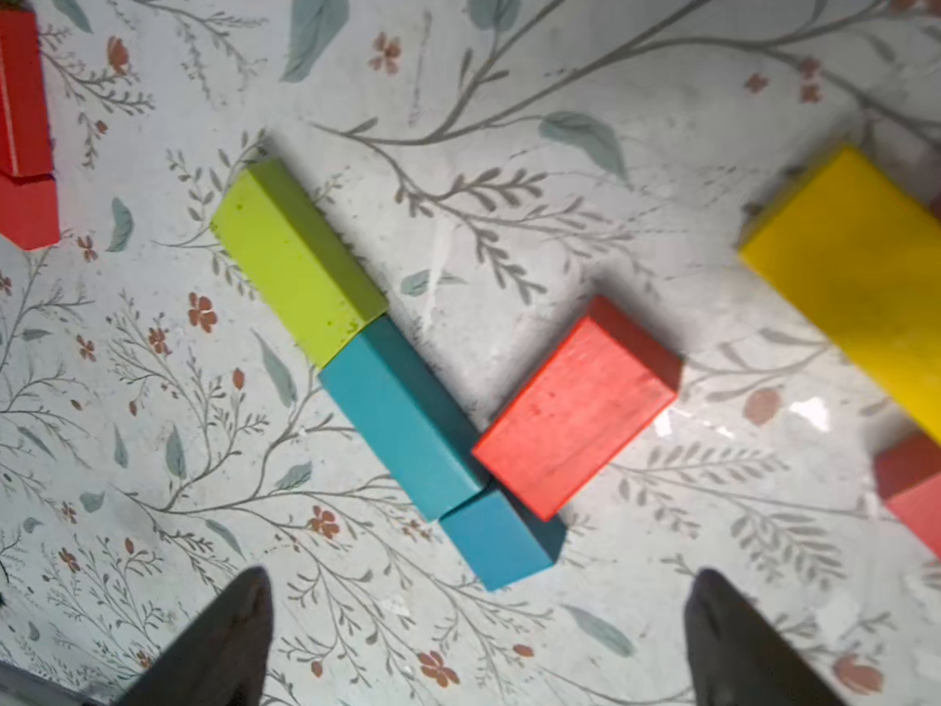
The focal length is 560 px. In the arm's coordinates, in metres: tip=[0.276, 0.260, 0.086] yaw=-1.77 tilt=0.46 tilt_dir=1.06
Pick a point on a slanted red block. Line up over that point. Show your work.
Slanted red block: pixel (576, 405)
Spot straight below the gripper: (590, 411)
Gap right in the image ≈ -0.003 m
Gap up in the image ≈ 0.000 m
Image right, in the arm's axes = (cos(yaw), sin(yaw)) = (cos(-1.77), sin(-1.77)) = (-0.198, -0.980)
Image up, in the arm's axes = (-sin(yaw), cos(yaw)) = (0.980, -0.198)
Move = gap right × image right + gap up × image up = -0.003 × (-0.198, -0.980) + 0.000 × (0.980, -0.198) = (0.001, 0.003) m
Target = tip + move = (0.276, 0.260) + (0.001, 0.003) = (0.277, 0.263) m
Distance to move = √(0.001² + 0.003²) = 0.003 m
Lined up already (within 0.02 m)? 0.003 < 0.02, so yes
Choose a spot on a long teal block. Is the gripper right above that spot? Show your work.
Long teal block: pixel (403, 417)
Spot straight below the gripper: (590, 411)
Gap right in the image ≈ -0.059 m
Gap up in the image ≈ -0.018 m
Image right, in the arm's axes = (cos(yaw), sin(yaw)) = (cos(-1.77), sin(-1.77)) = (-0.198, -0.980)
Image up, in the arm's axes = (-sin(yaw), cos(yaw)) = (0.980, -0.198)
Move = gap right × image right + gap up × image up = -0.059 × (-0.198, -0.980) + (-0.018) × (0.980, -0.198) = (-0.006, 0.061) m
Target = tip + move = (0.276, 0.260) + (-0.006, 0.061) = (0.270, 0.321) m
Distance to move = √((-0.006)² + 0.061²) = 0.061 m
Lined up (within 0.02 m)? 0.061 ≥ 0.02, so no
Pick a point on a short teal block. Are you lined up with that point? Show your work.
Short teal block: pixel (497, 539)
Spot straight below the gripper: (590, 411)
Gap right in the image ≈ -0.027 m
Gap up in the image ≈ -0.050 m
Image right, in the arm's axes = (cos(yaw), sin(yaw)) = (cos(-1.77), sin(-1.77)) = (-0.198, -0.980)
Image up, in the arm's axes = (-sin(yaw), cos(yaw)) = (0.980, -0.198)
Move = gap right × image right + gap up × image up = -0.027 × (-0.198, -0.980) + (-0.050) × (0.980, -0.198) = (-0.044, 0.036) m
Target = tip + move = (0.276, 0.260) + (-0.044, 0.036) = (0.232, 0.296) m
Distance to move = √((-0.044)² + 0.036²) = 0.057 m
Lined up (within 0.02 m)? 0.057 ≥ 0.02, so no
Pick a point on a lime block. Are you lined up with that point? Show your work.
Lime block: pixel (299, 261)
Spot straight below the gripper: (590, 411)
Gap right in the image ≈ -0.093 m
Gap up in the image ≈ 0.027 m
Image right, in the arm's axes = (cos(yaw), sin(yaw)) = (cos(-1.77), sin(-1.77)) = (-0.198, -0.980)
Image up, in the arm's axes = (-sin(yaw), cos(yaw)) = (0.980, -0.198)
Move = gap right × image right + gap up × image up = -0.093 × (-0.198, -0.980) + 0.027 × (0.980, -0.198) = (0.045, 0.086) m
Target = tip + move = (0.276, 0.260) + (0.045, 0.086) = (0.321, 0.346) m
Distance to move = √(0.045² + 0.086²) = 0.097 m
Lined up (within 0.02 m)? 0.097 ≥ 0.02, so no
